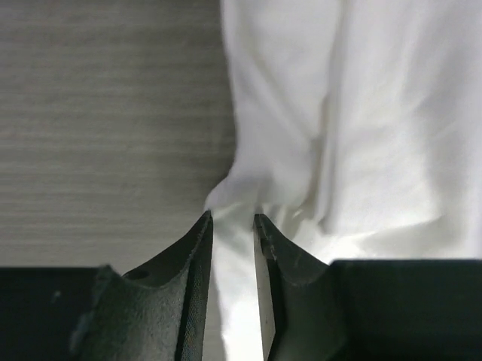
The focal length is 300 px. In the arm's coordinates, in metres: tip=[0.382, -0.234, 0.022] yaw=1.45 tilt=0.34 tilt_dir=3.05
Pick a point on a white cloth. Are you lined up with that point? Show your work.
White cloth: pixel (357, 94)
Going straight down, the gripper lands at: (235, 217)
Offset right in the picture ~ 0.050 m
Offset up in the picture ~ 0.062 m
Picture right, in the arm's axes = (cos(yaw), sin(yaw)) = (cos(1.45), sin(1.45)) = (0.121, 0.993)
Picture up, in the arm's axes = (-sin(yaw), cos(yaw)) = (-0.993, 0.121)
Move = offset right * picture right + offset up * picture up = 0.050 * (0.121, 0.993) + 0.062 * (-0.993, 0.121) = (-0.056, 0.057) m
Target = tip + move = (0.382, -0.234) + (-0.056, 0.057) = (0.326, -0.177) m
Length of the move = sqrt((-0.056)**2 + 0.057**2) = 0.080 m
Lined up (within 0.02 m)? 0.080 >= 0.02, so no
